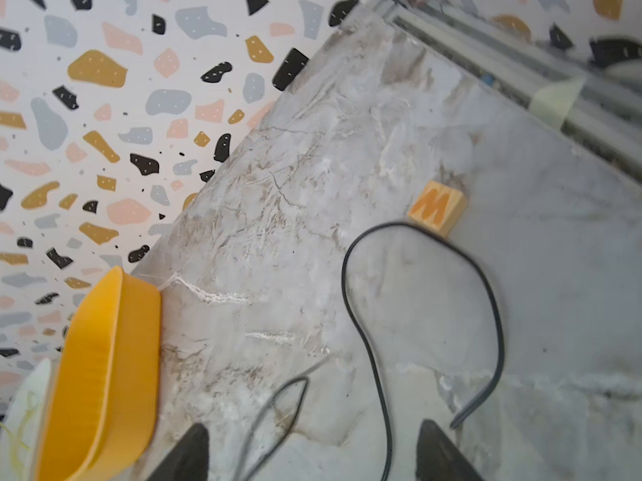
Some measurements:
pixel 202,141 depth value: 50.3 cm
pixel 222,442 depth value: 30.1 cm
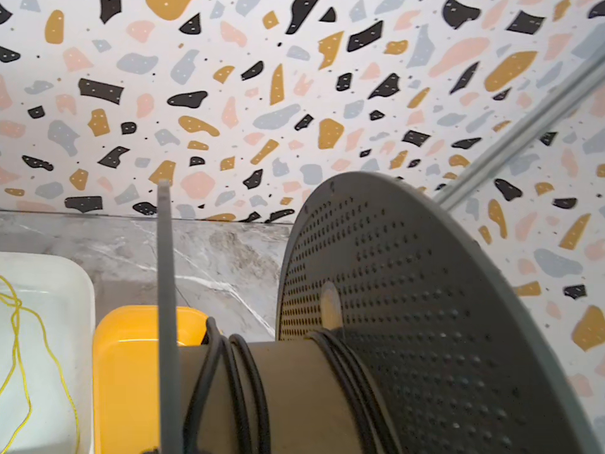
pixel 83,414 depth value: 42.1 cm
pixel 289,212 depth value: 79.9 cm
